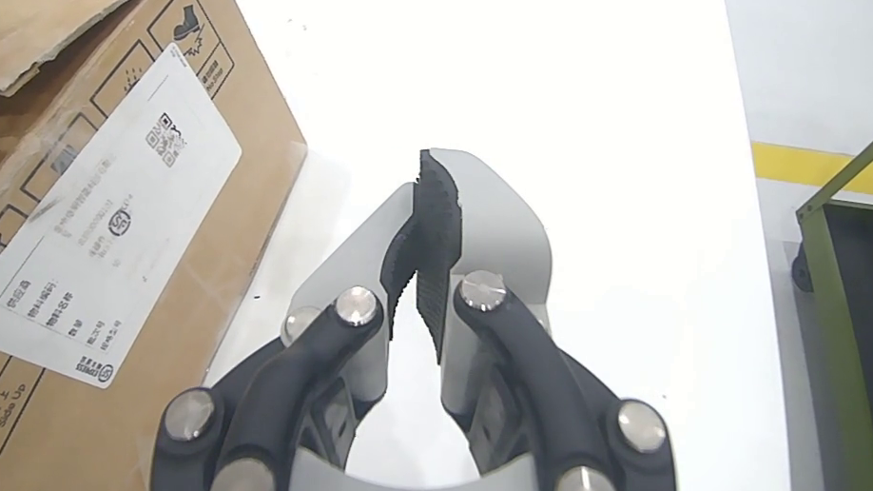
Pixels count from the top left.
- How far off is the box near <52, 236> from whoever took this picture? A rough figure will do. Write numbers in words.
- Fifteen centimetres.
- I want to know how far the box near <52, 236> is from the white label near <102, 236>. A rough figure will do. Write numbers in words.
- Two centimetres.
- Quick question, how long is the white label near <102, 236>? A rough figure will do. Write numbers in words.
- Thirteen centimetres.
